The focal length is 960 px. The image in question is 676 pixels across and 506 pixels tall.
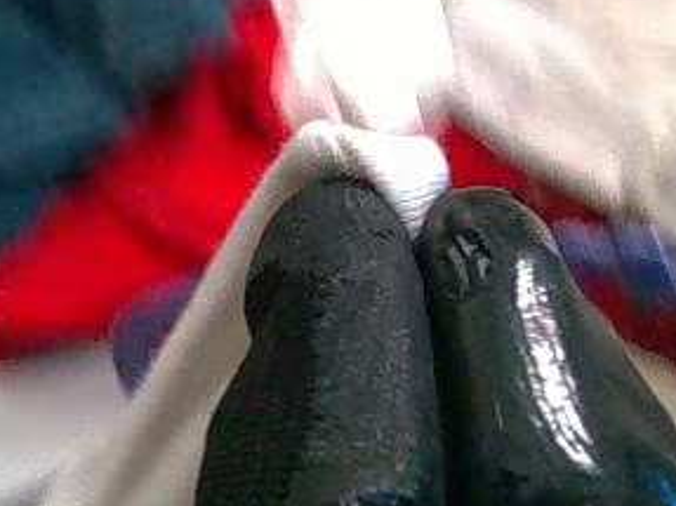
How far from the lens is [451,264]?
7.7 cm

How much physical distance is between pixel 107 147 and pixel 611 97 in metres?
0.23

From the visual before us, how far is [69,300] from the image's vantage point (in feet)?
1.09

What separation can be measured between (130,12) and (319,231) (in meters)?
0.32

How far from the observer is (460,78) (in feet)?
1.42

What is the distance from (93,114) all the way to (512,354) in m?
0.34

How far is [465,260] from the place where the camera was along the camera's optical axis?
3.02 inches

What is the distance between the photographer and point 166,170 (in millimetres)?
382

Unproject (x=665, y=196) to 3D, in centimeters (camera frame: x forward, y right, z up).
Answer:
(41.5, 14.1, 2.5)

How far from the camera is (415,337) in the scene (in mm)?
69

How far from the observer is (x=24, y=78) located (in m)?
0.40

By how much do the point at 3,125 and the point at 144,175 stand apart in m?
0.06

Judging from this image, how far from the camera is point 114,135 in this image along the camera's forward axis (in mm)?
381

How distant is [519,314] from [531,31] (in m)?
0.41

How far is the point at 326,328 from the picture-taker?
0.07 meters

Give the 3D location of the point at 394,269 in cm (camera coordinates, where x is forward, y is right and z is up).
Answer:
(7.5, 0.4, -0.1)

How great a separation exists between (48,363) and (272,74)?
0.526 ft

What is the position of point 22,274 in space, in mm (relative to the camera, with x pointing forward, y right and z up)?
(347, -114, -7)
